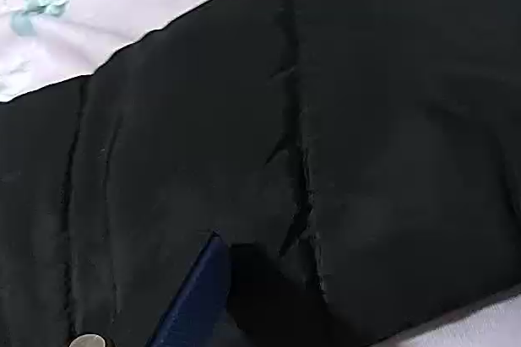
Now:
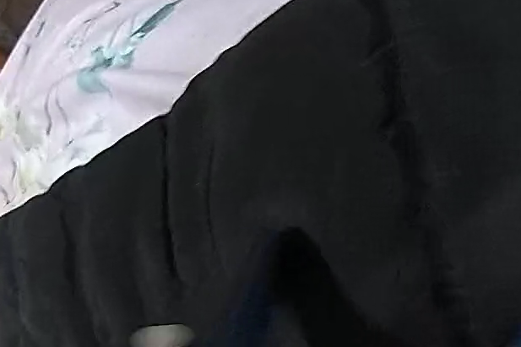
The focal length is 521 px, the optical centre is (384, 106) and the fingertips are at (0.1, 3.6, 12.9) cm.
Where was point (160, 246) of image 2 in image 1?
[57, 200]
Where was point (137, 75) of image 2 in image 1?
[66, 26]
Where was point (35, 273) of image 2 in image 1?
out of view
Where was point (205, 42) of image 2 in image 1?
[134, 9]
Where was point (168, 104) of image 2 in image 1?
[91, 65]
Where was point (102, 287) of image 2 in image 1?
[1, 227]
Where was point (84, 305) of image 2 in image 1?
out of view
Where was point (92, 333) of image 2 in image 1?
out of view
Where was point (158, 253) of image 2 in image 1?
[55, 206]
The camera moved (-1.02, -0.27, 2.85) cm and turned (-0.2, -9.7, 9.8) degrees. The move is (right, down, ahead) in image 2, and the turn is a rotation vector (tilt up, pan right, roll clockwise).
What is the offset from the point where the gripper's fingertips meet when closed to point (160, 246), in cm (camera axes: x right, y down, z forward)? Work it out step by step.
Match in image 1: (57, 200)
Lens distortion: too large to triangulate
Depth by eye ≈ 14.8 cm
Right of the camera ≈ -7.0 cm
Down from the camera ≈ 4.4 cm
Offset = (right, down, depth) - fingertips = (-7.0, 4.4, 14.8) - (0.1, 3.6, 12.9) = (-7.1, 0.8, 1.9) cm
Would closing now pinch that exact spot? no
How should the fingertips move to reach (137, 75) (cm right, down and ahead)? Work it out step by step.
Match in image 1: (66, 26)
Lens distortion: too large to triangulate
Depth by eye ≈ 27.4 cm
Right of the camera ≈ -14.1 cm
Down from the camera ≈ -1.8 cm
Offset = (right, down, depth) - fingertips = (-14.1, -1.8, 27.4) - (0.1, 3.6, 12.9) = (-14.2, -5.4, 14.5) cm
Would closing now pinch that exact spot? no
